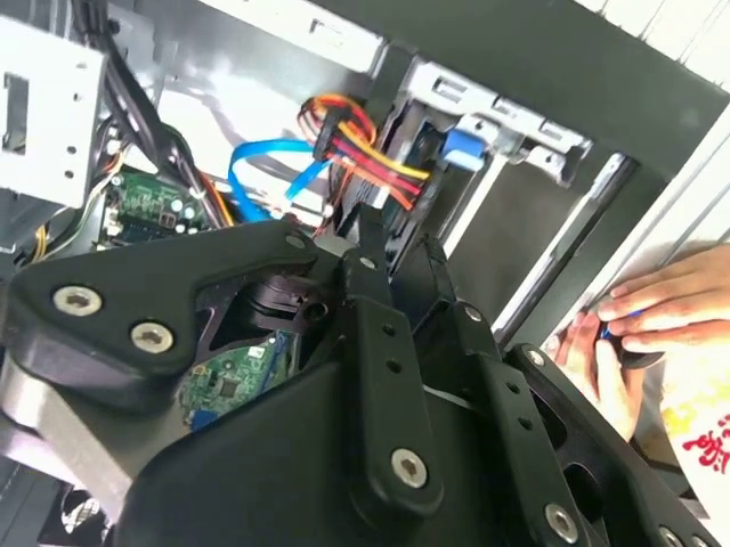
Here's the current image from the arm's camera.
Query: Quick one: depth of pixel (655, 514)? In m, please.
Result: Approximately 0.081 m.
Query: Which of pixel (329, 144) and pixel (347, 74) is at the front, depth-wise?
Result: Pixel (329, 144).
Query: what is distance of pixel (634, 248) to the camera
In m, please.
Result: Approximately 0.420 m.
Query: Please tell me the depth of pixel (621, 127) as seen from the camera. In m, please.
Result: 0.172 m, roughly.
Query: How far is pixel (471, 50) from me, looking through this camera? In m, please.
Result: About 0.154 m.
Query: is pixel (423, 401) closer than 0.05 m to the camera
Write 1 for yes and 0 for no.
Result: 0
